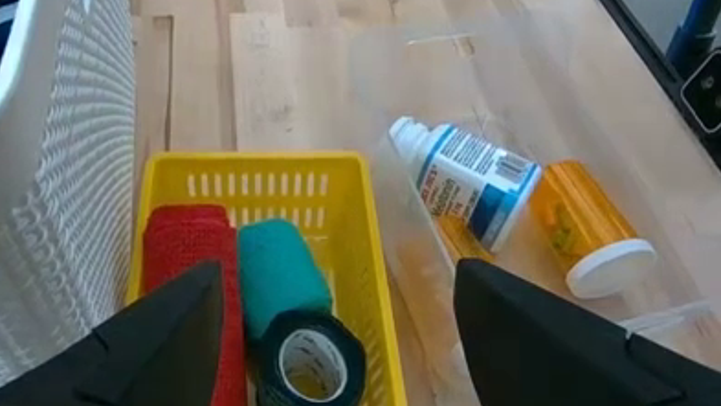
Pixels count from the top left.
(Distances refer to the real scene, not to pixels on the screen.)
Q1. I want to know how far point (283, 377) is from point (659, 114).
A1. Approx. 36.9 cm

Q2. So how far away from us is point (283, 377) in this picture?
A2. Approx. 24.3 cm

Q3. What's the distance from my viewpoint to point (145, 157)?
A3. Approx. 37.8 cm

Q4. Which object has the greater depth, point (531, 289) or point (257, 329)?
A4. Point (257, 329)

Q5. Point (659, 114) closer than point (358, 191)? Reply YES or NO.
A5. NO

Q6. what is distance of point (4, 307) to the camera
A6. Approx. 12.8 cm

